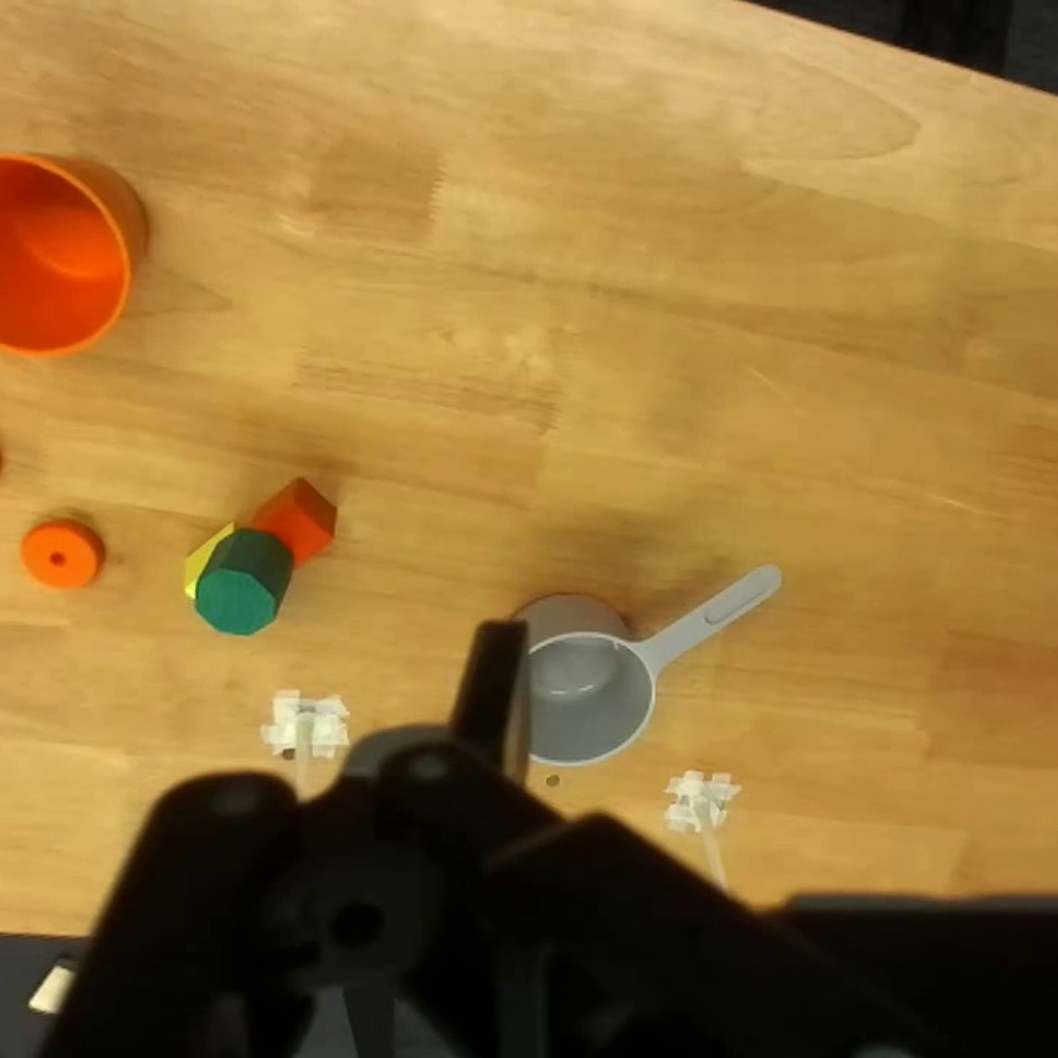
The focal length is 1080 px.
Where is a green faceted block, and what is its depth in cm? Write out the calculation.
Position in the image: (252, 563)
Edge pixels: (219, 631), (270, 533)
Size in pixels = √((270 − 219)² + (631 − 533)²) = 110 px
Actual size ≈ 5.2 cm
Depth = focal length × actual size ÷ size in pixels = 1080 × 5.2 ÷ 110 = 51.1 cm
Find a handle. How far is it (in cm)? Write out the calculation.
Position in the image: (756, 585)
Edge pixels: (644, 661), (777, 567)
Size in pixels = √((777 − 644)² + (661 − 567)²) = 163 px
Actual size ≈ 8.7 cm
Depth = focal length × actual size ÷ size in pixels = 1080 × 8.7 ÷ 163 = 57.6 cm
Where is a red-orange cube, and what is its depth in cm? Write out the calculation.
Position in the image: (297, 512)
Edge pixels: (271, 497), (325, 547)
Size in pixels = √((325 − 271)² + (547 − 497)²) = 74 px
Actual size ≈ 3.7 cm
Depth = focal length × actual size ÷ size in pixels = 1080 × 3.7 ÷ 74 = 54.0 cm
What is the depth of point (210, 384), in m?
0.53
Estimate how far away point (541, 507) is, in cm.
59.2
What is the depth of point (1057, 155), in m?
0.56
